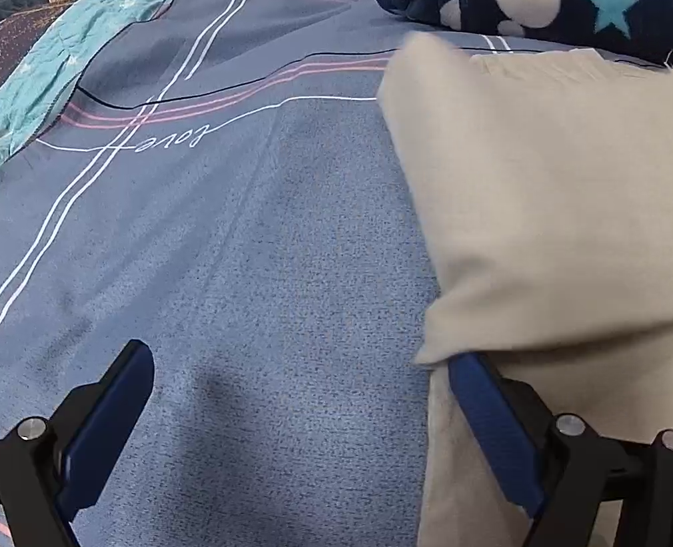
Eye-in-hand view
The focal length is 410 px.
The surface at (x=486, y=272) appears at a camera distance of 12.5 centimeters.
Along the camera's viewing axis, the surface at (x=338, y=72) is 26.4 centimeters out.
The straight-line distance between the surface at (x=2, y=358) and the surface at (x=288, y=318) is 16.0 centimeters.
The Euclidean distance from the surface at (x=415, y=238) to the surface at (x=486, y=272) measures 4.4 centimeters.
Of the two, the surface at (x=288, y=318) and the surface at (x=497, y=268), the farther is the surface at (x=288, y=318).
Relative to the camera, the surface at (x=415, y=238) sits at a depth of 16.4 centimeters.
